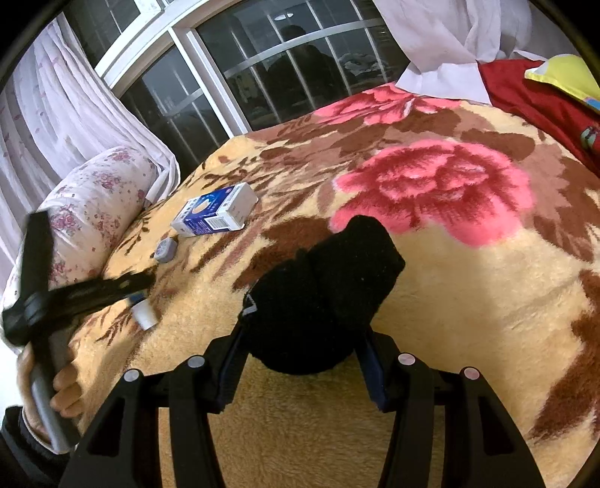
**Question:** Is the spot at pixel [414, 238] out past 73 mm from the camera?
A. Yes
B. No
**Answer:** A. Yes

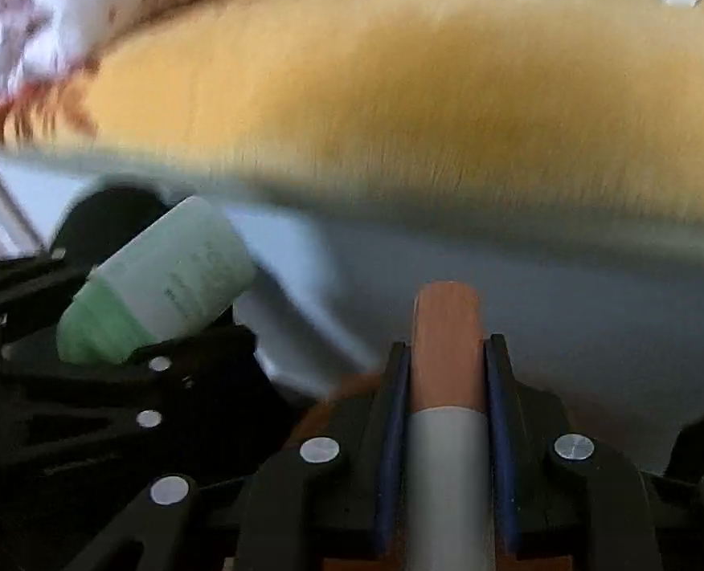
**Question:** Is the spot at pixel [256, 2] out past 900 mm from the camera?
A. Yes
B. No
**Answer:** B. No

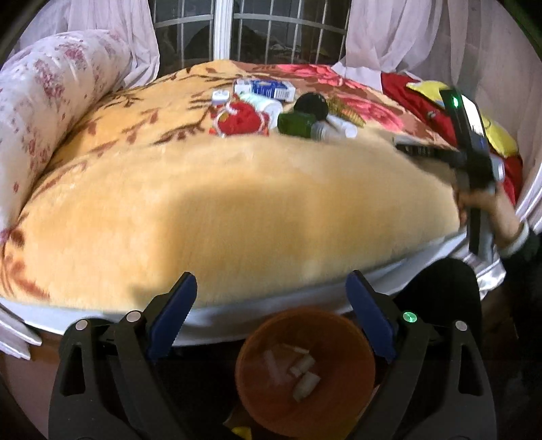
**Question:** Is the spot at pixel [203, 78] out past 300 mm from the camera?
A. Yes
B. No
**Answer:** A. Yes

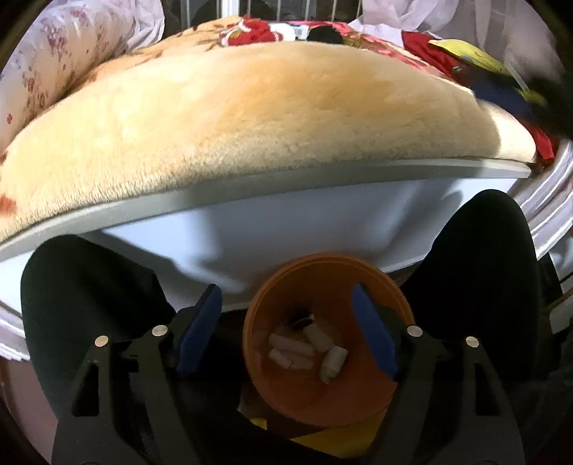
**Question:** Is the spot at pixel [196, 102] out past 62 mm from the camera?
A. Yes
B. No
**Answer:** A. Yes

